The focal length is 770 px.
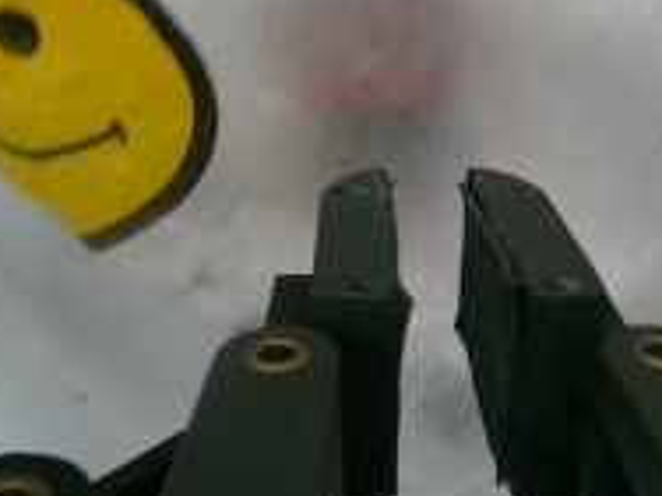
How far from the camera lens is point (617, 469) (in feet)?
0.242

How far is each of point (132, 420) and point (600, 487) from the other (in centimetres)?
23.2

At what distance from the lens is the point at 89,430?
284 millimetres

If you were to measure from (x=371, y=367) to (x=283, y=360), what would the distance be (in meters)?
0.012

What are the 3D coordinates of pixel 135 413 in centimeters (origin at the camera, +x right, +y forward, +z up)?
(-7.0, 28.4, -5.9)

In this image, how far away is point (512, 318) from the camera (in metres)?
0.081

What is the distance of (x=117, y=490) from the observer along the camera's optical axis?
0.221 ft

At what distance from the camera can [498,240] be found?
91 mm

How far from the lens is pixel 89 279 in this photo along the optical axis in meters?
0.314

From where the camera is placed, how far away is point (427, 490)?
248 millimetres

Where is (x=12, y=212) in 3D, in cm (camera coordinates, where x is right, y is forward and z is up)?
(-13.7, 33.9, 1.6)

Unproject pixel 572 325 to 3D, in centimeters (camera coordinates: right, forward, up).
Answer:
(2.5, 7.9, -0.8)

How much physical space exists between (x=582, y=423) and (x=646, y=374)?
0.013 meters

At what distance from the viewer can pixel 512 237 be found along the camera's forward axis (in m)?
0.089

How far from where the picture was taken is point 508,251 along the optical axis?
88 mm
